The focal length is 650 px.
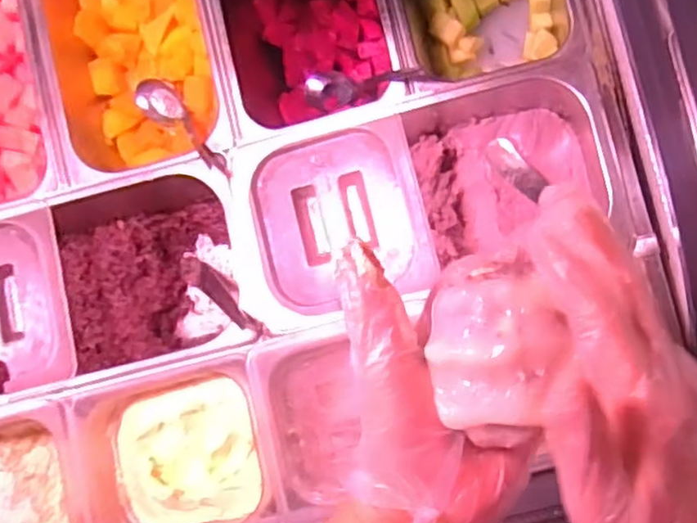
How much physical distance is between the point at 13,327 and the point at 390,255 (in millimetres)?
354

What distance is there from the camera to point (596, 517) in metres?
0.245

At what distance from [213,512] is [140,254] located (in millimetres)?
267

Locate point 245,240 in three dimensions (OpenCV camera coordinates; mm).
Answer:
(-82, -19, 616)

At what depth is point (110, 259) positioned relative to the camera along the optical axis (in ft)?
2.399

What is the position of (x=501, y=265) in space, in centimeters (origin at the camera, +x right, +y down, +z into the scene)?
(7.6, 0.2, 31.3)

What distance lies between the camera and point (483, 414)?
29.5 centimetres

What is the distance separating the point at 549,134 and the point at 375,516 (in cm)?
40.5

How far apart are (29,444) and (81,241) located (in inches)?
7.96

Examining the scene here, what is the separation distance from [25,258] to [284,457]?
30.2 centimetres

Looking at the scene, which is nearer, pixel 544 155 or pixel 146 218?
pixel 544 155

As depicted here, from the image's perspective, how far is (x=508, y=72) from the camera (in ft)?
1.806

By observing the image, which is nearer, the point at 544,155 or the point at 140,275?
the point at 544,155

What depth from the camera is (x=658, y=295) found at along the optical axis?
491mm

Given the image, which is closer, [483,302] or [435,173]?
[483,302]

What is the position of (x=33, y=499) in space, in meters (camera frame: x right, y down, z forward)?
(-0.283, 0.225, 0.707)

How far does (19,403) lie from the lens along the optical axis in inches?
26.46

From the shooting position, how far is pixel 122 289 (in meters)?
0.731

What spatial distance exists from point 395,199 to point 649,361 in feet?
1.163

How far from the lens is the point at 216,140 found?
64.9 cm

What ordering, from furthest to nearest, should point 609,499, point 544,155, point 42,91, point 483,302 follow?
1. point 42,91
2. point 544,155
3. point 483,302
4. point 609,499

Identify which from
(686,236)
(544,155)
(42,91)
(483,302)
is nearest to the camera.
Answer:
(483,302)

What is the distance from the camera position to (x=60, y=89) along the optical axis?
2.290 feet
